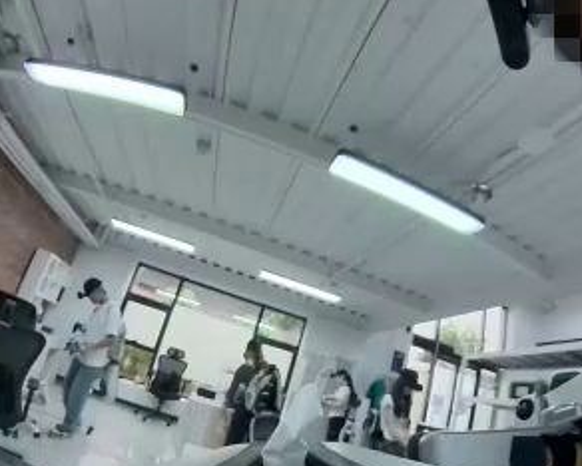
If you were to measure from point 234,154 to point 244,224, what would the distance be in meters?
1.22

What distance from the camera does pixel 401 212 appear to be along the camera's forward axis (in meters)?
2.75

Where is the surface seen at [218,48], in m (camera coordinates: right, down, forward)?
(-0.440, -1.176, 1.803)

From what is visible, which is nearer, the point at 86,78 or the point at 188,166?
the point at 86,78

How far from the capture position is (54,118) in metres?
2.63

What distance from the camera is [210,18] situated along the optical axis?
1631 mm

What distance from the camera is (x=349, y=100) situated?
76.25 inches

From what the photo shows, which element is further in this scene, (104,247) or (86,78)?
(104,247)

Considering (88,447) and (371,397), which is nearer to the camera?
(88,447)

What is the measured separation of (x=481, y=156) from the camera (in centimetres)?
197.0

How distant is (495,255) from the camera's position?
2.85m

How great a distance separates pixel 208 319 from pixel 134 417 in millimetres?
2039

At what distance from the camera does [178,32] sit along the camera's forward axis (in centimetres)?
173.4

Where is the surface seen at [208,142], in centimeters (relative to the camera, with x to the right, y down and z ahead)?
(-71.2, -80.9, 261.6)

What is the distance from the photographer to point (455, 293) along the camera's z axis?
12.683 feet

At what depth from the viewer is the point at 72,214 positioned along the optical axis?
3.82 metres

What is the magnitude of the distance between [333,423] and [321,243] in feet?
8.38

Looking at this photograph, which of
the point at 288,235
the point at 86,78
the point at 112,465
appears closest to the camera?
the point at 86,78

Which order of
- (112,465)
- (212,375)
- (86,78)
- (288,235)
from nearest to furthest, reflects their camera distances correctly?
(86,78), (112,465), (288,235), (212,375)

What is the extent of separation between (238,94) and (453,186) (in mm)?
1757

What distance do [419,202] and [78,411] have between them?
3515 millimetres

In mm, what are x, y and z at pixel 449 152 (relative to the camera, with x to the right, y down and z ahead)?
(1112, -602, 2046)

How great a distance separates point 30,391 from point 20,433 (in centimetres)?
88.6
